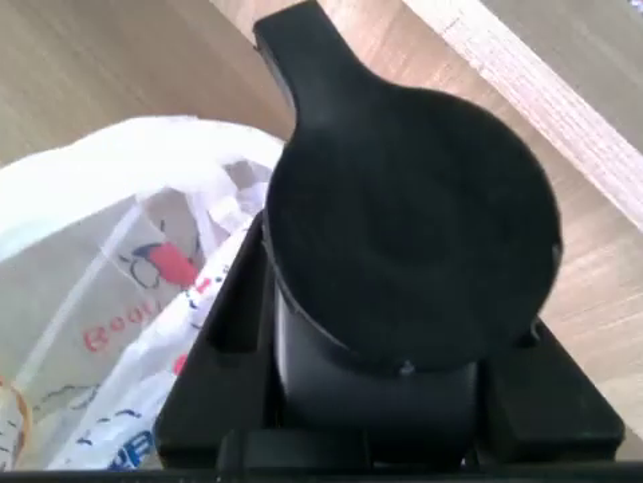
bag pixel: (63,201)
